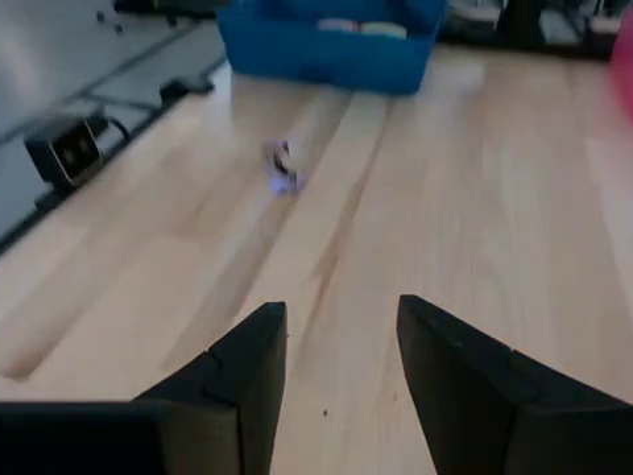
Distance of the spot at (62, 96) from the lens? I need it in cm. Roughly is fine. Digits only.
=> 223
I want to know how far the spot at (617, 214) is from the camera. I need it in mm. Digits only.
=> 343
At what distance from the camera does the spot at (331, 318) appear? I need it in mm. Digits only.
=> 269
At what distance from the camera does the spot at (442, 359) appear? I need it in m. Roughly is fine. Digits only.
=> 0.08
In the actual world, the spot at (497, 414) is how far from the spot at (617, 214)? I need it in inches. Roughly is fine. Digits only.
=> 14
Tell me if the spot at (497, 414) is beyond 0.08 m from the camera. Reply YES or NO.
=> NO
